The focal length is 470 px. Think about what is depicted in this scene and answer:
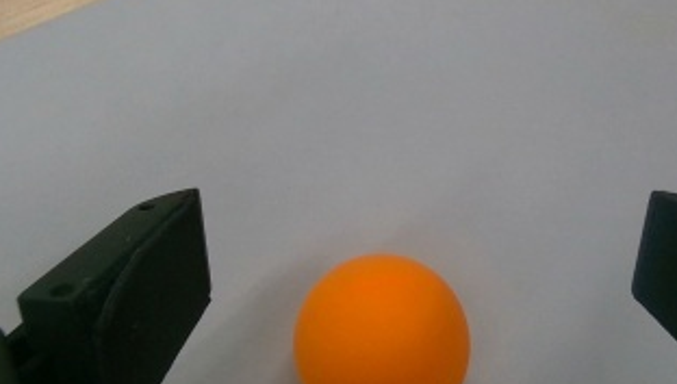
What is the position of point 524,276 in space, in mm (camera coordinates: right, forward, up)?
(57, 139, -26)

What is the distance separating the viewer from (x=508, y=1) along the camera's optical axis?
8.32 inches

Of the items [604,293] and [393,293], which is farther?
[604,293]

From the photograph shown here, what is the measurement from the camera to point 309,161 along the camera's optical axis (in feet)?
0.518

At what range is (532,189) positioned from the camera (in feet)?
0.513

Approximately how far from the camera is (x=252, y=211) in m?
0.147

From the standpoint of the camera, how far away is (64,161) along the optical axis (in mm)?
154

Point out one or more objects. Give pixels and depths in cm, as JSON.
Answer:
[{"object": "orange ball", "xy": [380, 343], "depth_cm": 9.5}]

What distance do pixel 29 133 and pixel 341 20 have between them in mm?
121

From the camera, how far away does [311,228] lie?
0.145m

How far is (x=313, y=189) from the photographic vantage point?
152 mm

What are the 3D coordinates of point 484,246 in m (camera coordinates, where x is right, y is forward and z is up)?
(0.046, 0.144, -0.017)

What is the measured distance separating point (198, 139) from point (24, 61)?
73 millimetres

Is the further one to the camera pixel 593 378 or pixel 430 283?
pixel 593 378

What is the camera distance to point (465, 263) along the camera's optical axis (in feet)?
0.463

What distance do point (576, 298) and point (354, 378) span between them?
80 mm

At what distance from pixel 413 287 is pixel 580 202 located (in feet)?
0.286

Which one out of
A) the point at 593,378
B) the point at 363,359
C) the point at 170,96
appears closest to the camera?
the point at 363,359
